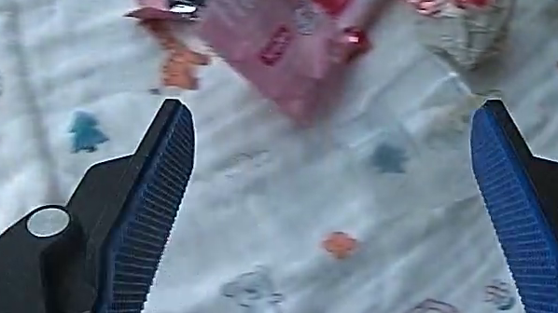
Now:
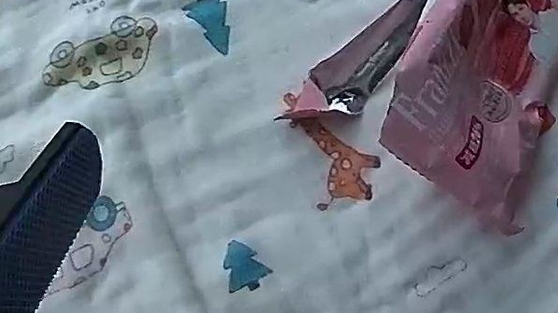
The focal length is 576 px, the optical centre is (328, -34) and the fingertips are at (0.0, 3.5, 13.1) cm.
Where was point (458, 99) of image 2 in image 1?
[269, 8]
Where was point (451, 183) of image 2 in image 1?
[257, 79]
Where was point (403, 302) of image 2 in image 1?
[214, 180]
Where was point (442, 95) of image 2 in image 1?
[252, 1]
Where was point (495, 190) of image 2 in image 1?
[294, 89]
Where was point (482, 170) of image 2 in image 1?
[284, 69]
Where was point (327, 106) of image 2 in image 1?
[168, 9]
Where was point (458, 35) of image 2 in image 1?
out of view
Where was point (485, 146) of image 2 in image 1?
[290, 51]
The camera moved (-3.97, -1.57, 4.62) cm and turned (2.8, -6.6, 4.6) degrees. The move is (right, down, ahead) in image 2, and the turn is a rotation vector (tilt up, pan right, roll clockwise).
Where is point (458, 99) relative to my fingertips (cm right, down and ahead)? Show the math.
In image 1: (269, 8)
Lens distortion: small
With the camera's turn undone = (269, 8) rotated by (-2.8, 6.6, -4.6) degrees = (340, 38)
Disparity in x = 340 - 458 = -118 px
Pixels from centre = 340 - 328 = 12 px
Depth = (focal length * move right - pixels from centre * move ahead) / disparity = (576 * (-3.97) - 12 * 4.62) / (-118) = (-2286.72 - 55.44) / (-118) = -2342.16 / (-118) = 19.8 cm
Right of the camera ~ 4.7 cm
Down from the camera ~ 4.8 cm
Offset = (right, down, depth) - fingertips = (4.7, 4.8, 19.8) - (0.0, 3.5, 13.1) = (4.7, 1.3, 6.7) cm
Between the fingers? no
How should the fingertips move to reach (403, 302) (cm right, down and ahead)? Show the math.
In image 1: (214, 180)
Lens distortion: too large to triangulate
Depth ~ 17.4 cm
Right of the camera ~ 2.6 cm
Down from the camera ~ 11.7 cm
Offset = (right, down, depth) - fingertips = (2.6, 11.7, 17.4) - (0.0, 3.5, 13.1) = (2.6, 8.2, 4.3) cm
Between the fingers? no
